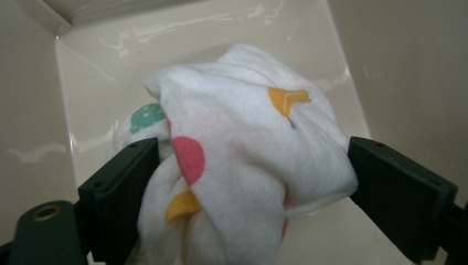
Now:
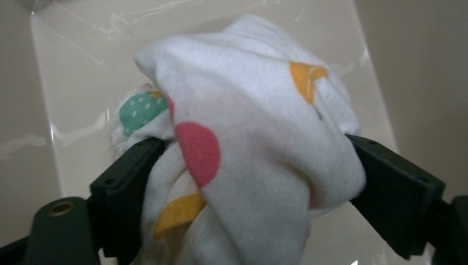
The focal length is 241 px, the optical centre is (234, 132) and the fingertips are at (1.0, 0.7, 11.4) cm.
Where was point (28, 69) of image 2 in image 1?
[52, 85]
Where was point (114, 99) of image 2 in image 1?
[122, 112]
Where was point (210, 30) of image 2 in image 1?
[207, 58]
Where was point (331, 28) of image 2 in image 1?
[316, 48]
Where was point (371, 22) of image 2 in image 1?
[350, 45]
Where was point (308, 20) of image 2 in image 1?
[296, 41]
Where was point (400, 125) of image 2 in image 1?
[378, 135]
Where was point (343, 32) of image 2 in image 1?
[327, 53]
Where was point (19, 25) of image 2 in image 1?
[46, 48]
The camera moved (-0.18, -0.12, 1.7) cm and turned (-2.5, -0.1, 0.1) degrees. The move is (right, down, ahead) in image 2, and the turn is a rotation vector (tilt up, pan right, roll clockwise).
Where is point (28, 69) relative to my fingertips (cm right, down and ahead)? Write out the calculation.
Match in image 1: (52, 85)
Lens distortion: small
With the camera's turn undone = (52, 85) rotated by (2.5, 0.1, -0.1) degrees = (51, 74)
Disparity in x = 51 - 28 = 23 px
Pixels from centre = 51 - 234 = -183 px
Depth = (focal length · move right - pixels from centre · move ahead) / disparity = (241 · (-0.18) - (-183) · 1.7) / 23 = (-43.38 - (-311.1)) / 23 = 267.72 / 23 = 11.6 cm
Right of the camera = (x - centre x) · depth / focal length = (28 - 234) · 11.6 / 241 = -9.9 cm
Down from the camera = (y - centre y) · depth / focal length = (69 - 132) · 11.6 / 241 = -3.0 cm
From the fingertips = (right, down, depth) - fingertips = (-9.9, -3.0, 11.6) - (1.0, 0.7, 11.4) = (-10.9, -3.7, 0.2) cm
Between the fingers? no
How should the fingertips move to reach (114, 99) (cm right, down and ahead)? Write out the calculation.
Match in image 1: (122, 112)
Lens distortion: small
With the camera's turn undone = (122, 112) rotated by (2.5, 0.1, -0.1) degrees = (122, 102)
Disparity in x = 122 - 114 = 8 px, too small to triangulate
Depth ≈ 13.1 cm
Right of the camera = (x - centre x) · depth / focal length = (114 - 234) · 13.1 / 241 = -6.5 cm
Down from the camera = (y - centre y) · depth / focal length = (99 - 132) · 13.1 / 241 = -1.8 cm
From the fingertips = (right, down, depth) - fingertips = (-6.5, -1.8, 13.1) - (1.0, 0.7, 11.4) = (-7.5, -2.5, 1.7) cm
Between the fingers? no
